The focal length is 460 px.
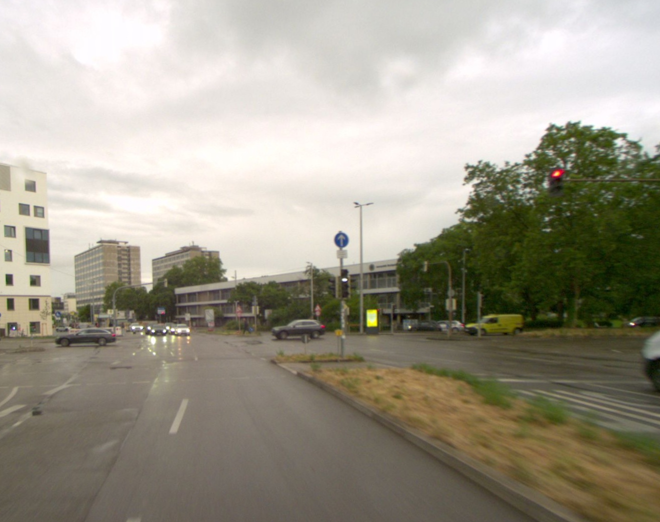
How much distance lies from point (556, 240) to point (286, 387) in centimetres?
2853

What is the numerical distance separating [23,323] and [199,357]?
56.3m

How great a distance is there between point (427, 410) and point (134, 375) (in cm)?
1008

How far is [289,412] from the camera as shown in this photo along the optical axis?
8.26 meters

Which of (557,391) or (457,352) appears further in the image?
(457,352)

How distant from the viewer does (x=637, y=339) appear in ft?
125

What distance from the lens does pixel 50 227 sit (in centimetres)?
6679

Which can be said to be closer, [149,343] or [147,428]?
[147,428]

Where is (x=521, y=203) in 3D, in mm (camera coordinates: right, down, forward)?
(13131, -3749, 39377)

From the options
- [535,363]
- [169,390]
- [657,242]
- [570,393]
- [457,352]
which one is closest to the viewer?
[169,390]

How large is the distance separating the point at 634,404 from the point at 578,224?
3083 centimetres

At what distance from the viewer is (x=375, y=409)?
8.00 meters

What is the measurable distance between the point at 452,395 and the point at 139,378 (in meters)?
9.10

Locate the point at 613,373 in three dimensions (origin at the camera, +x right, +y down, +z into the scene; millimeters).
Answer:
(8524, 3719, 16813)

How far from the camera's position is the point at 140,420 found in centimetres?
742

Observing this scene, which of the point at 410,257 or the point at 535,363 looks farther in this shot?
the point at 410,257

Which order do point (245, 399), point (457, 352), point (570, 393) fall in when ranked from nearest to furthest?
point (245, 399) < point (570, 393) < point (457, 352)

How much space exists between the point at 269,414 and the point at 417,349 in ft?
72.0

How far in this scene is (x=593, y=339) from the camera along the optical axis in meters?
37.5

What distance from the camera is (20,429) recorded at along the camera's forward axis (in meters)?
6.54

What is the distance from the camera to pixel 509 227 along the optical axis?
4115cm

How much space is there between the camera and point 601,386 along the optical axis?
13.3m

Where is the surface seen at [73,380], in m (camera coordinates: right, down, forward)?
(-8.32, 3.76, 12.94)
